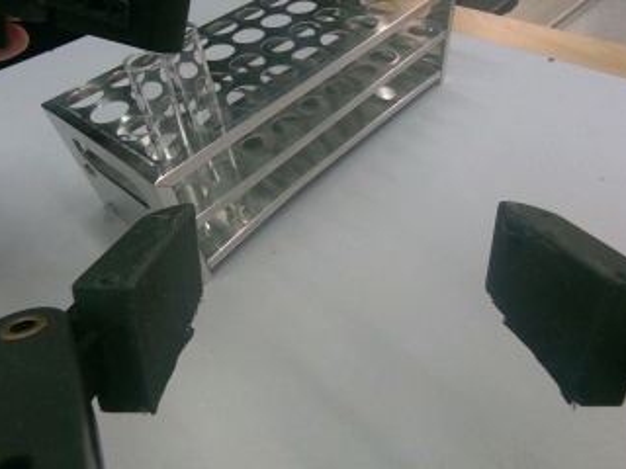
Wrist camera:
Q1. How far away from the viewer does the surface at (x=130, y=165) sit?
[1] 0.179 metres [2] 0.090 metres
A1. [1]

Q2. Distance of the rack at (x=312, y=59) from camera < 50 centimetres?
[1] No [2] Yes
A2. [2]

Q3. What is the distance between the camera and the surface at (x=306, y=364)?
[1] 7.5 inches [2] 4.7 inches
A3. [1]

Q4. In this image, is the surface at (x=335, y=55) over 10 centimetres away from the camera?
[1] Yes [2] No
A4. [1]

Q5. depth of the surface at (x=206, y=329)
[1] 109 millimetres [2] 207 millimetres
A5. [2]

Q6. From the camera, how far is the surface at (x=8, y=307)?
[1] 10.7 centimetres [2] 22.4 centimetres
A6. [2]

